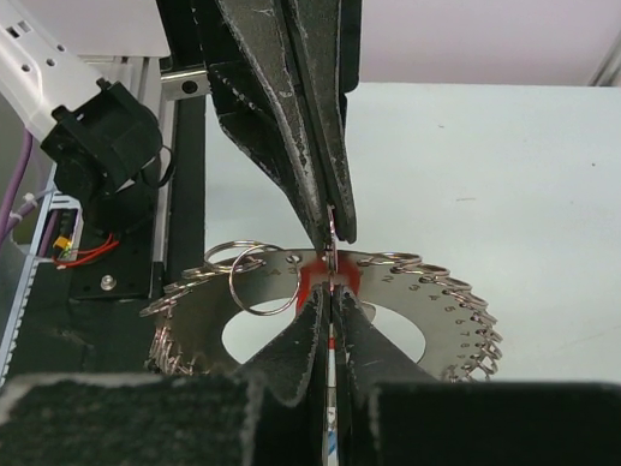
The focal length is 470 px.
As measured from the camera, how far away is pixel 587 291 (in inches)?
19.98

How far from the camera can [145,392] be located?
0.04 m

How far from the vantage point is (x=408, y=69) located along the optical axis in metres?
0.80

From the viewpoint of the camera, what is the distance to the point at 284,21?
152mm

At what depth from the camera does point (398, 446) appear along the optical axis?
0.03 metres

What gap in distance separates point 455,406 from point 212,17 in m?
0.18

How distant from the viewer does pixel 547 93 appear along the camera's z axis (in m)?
0.75

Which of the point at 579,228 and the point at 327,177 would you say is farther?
the point at 579,228

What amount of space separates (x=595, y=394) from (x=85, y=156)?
1.422 ft

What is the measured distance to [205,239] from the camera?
1.686 feet

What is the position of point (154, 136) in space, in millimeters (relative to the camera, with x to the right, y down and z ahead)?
(-145, -90, 447)

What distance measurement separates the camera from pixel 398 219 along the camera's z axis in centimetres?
56.0

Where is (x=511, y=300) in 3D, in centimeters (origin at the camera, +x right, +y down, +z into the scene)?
(21.7, 7.4, 49.6)

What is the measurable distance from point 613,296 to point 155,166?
1.723 ft

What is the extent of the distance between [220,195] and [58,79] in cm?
20.7

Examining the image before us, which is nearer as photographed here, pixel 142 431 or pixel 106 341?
pixel 142 431

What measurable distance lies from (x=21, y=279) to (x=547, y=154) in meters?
0.66

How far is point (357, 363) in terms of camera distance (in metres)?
0.09

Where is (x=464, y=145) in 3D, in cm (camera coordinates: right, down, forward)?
(21.6, -12.2, 65.2)

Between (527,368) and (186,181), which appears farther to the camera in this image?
(186,181)

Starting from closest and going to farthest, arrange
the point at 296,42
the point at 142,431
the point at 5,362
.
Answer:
1. the point at 142,431
2. the point at 296,42
3. the point at 5,362

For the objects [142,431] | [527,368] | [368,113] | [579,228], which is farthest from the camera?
[368,113]

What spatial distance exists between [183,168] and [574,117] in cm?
59.2
